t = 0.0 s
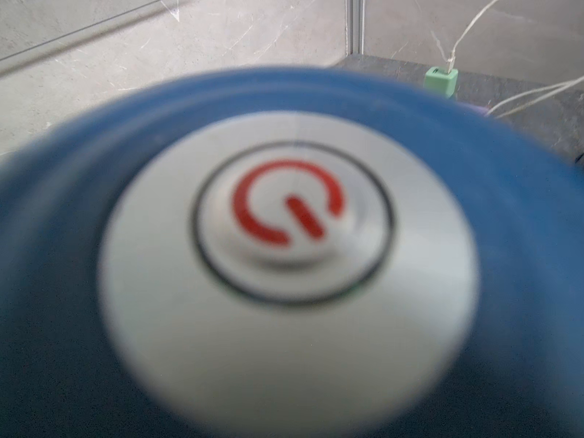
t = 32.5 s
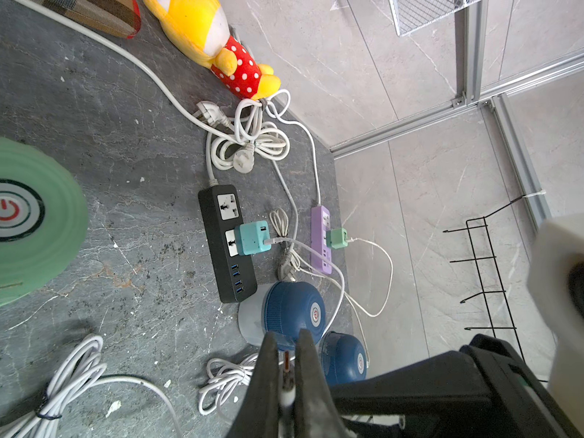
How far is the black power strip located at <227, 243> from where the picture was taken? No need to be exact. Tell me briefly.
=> From the viewpoint of this photo, the black power strip located at <227, 243> is 343mm away.
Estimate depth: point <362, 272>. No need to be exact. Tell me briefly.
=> From the viewpoint of this photo, point <362, 272> is 809mm away.
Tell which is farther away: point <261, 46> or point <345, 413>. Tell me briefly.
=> Between point <261, 46> and point <345, 413>, the more distant from the lens is point <261, 46>.
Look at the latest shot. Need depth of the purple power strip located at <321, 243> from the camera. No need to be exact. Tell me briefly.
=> The range from the camera to the purple power strip located at <321, 243> is 593mm.
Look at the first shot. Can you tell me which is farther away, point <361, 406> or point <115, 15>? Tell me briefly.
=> Comparing point <115, 15> and point <361, 406>, the more distant object is point <115, 15>.
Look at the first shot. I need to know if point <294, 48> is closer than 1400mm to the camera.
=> Yes
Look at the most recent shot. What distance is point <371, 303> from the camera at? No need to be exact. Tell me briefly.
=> The camera is separated from point <371, 303> by 778mm.
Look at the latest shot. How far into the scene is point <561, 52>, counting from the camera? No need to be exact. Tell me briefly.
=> Point <561, 52> is at a depth of 587mm.
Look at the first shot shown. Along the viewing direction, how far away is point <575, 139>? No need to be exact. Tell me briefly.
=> The camera is separated from point <575, 139> by 338mm.
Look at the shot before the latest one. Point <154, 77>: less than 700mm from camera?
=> Yes
